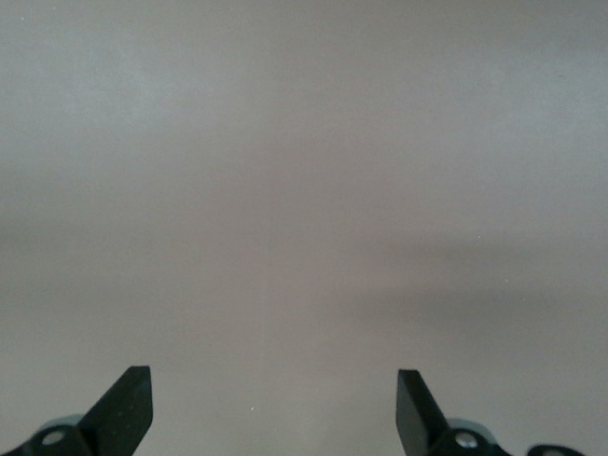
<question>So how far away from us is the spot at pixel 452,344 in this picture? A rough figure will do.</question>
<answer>Looks like 25 in.</answer>
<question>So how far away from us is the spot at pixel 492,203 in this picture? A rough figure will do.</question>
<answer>Looks like 23 in.</answer>
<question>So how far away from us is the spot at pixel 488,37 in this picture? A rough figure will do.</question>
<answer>Looks like 21 in.</answer>
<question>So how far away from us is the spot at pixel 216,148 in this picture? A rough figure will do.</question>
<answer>Looks like 22 in.</answer>
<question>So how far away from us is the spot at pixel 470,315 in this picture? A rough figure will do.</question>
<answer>Looks like 24 in.</answer>
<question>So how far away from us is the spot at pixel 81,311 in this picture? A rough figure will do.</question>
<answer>Looks like 24 in.</answer>
